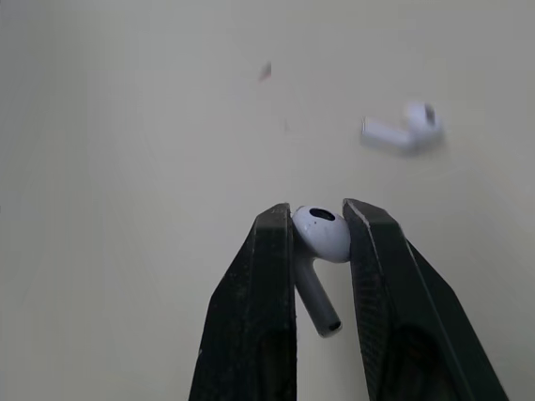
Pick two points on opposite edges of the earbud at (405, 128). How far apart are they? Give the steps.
Actual size ≈ 3.2 cm
Opposite edges: (369, 140), (440, 118)
Apparent size = sqrt((440 - 369)^2 + (140 - 118)^2) = 74 px
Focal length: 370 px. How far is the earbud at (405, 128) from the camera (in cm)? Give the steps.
Depth = focal length * actual size / apparent size = 370 * 3.2 / 74 = 16.0 cm
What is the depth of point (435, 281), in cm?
6.7
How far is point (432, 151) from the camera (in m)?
0.154
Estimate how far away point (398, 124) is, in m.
0.162
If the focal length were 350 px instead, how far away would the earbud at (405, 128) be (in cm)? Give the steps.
Depth = focal length * actual size / apparent size = 350 * 3.2 / 74 = 15.1 cm
